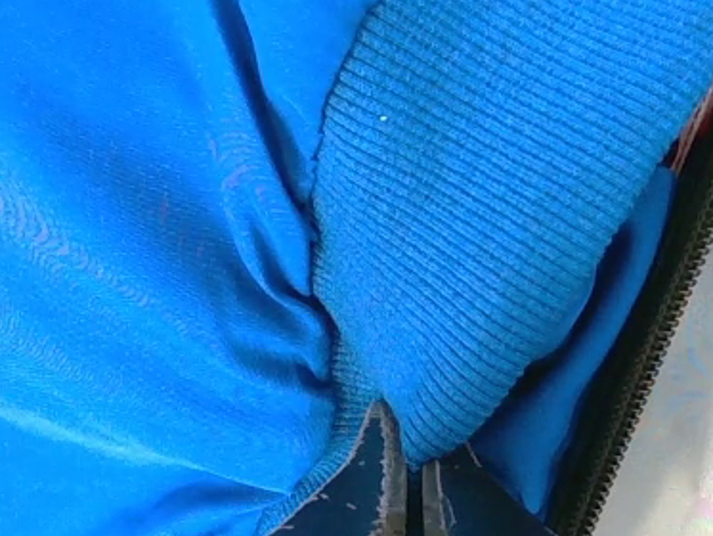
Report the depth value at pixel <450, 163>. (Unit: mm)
Around 109 millimetres.
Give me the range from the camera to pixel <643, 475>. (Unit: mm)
The depth is 230 millimetres.
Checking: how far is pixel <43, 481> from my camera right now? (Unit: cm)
Estimated at 16.6 centimetres.
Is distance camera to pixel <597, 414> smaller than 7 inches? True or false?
True.
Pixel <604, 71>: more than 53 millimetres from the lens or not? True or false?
True.
